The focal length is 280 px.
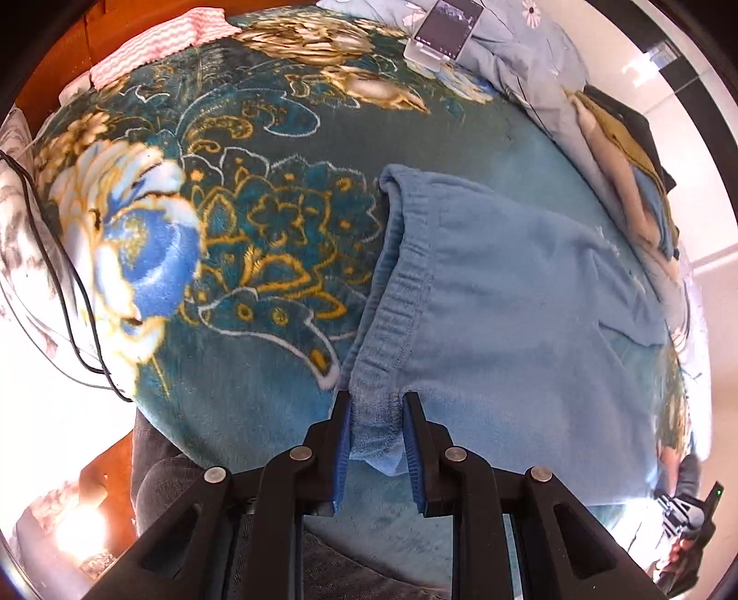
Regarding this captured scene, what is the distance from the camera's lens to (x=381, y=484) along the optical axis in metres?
0.145

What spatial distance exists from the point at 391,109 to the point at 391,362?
10.13 inches

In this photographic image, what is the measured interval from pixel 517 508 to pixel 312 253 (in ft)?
0.531

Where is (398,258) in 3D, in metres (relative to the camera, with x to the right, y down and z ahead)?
(0.015, -0.041, 0.170)

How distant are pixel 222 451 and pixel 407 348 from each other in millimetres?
120

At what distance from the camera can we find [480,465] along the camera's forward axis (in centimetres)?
6.9

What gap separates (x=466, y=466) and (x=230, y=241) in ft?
0.537

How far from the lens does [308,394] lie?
0.469ft

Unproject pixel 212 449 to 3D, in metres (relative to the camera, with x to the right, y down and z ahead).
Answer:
(-0.086, 0.067, 0.121)

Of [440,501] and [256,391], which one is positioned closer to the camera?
[440,501]

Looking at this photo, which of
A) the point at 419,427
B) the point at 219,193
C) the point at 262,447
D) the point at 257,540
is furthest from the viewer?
the point at 219,193

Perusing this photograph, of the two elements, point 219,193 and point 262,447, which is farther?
point 219,193

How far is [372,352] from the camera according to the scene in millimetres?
150

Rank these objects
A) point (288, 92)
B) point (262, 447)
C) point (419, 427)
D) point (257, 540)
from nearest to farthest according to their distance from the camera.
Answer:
point (257, 540)
point (419, 427)
point (262, 447)
point (288, 92)

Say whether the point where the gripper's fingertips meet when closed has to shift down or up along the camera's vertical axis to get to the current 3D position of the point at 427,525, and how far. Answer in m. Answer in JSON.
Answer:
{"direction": "down", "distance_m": 0.097}

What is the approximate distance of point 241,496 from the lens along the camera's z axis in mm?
62

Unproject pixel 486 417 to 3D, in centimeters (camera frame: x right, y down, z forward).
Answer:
(7.8, 6.5, 17.8)

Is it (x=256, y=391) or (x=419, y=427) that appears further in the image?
(x=256, y=391)

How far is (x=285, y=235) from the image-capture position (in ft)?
0.527

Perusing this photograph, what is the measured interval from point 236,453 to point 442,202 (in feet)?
0.679

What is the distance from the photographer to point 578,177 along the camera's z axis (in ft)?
1.147

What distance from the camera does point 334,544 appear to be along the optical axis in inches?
5.06

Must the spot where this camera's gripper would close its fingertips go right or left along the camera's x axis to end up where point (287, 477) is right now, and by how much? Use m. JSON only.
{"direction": "left", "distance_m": 0.023}

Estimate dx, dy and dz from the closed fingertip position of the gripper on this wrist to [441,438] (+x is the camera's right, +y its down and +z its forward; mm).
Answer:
(22, 3, -45)

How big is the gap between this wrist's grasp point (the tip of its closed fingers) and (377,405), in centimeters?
0.8

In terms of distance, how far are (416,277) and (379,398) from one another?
75 mm

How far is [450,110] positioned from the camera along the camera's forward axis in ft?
0.873
